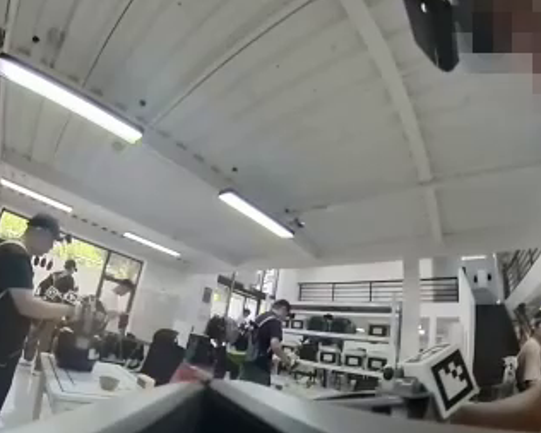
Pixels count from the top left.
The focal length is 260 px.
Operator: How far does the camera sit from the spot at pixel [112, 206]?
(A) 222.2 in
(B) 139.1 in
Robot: (B)
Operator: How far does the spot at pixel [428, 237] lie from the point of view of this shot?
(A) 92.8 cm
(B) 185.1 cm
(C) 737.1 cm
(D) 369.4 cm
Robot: (D)
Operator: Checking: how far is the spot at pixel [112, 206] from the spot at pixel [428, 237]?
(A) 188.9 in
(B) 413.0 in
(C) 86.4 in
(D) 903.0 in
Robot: (A)
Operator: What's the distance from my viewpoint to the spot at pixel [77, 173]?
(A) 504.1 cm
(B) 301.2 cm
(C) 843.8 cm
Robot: (B)
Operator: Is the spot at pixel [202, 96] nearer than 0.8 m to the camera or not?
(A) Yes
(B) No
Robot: (B)
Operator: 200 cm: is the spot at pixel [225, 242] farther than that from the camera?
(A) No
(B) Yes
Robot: (B)
